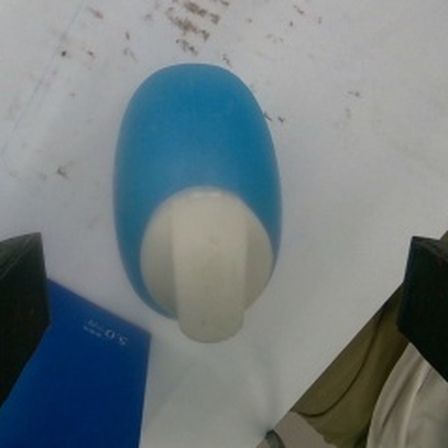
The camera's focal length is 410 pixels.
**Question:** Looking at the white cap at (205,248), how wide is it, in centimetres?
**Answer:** 3.2cm

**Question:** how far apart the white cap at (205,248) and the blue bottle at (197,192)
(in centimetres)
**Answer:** 1.7cm

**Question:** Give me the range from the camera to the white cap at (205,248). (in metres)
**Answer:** 0.092m

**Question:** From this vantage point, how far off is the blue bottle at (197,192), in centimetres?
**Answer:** 10.2cm

